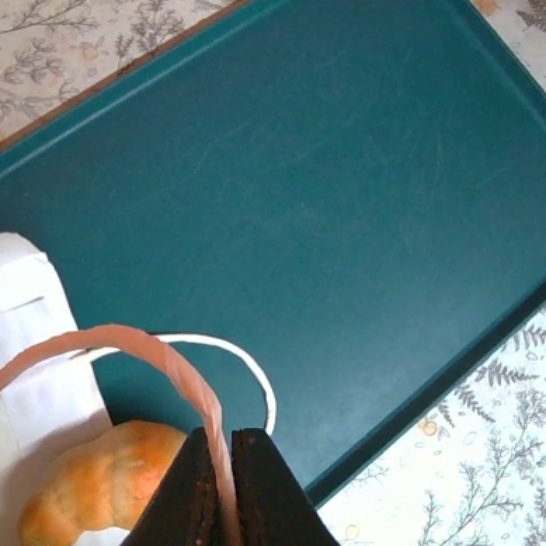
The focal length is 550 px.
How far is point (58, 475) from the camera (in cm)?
25.8
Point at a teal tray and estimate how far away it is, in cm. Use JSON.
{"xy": [336, 184], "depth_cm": 34.8}
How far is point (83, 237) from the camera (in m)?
0.321
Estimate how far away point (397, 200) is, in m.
0.352
